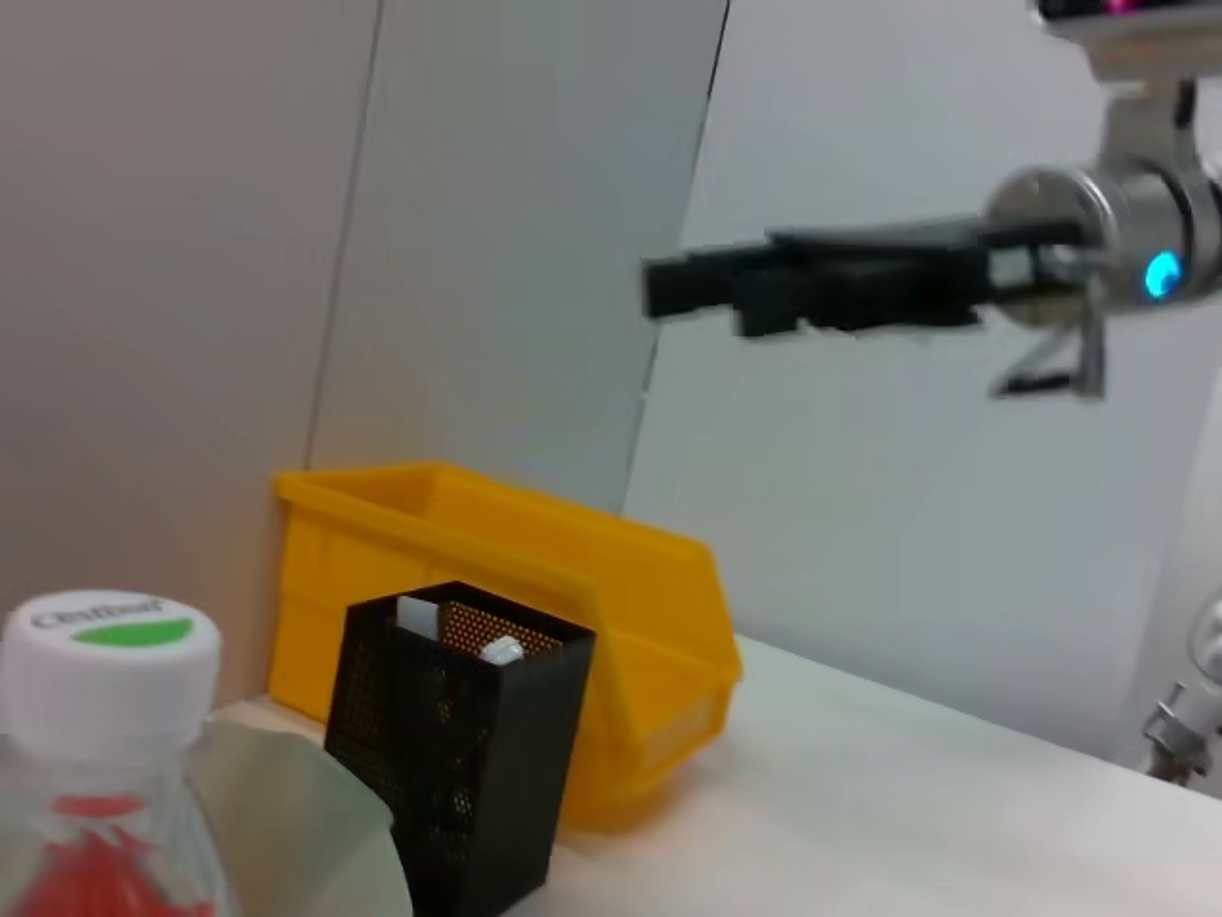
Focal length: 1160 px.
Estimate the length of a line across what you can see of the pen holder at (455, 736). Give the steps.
Real size ≈ 9.7 cm
Opposite edges: (327, 726), (566, 775)
Apparent size = √((566 - 327)² + (775 - 726)²) = 244 px
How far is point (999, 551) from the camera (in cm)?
86.4
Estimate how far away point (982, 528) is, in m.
0.867
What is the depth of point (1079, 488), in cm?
84.0
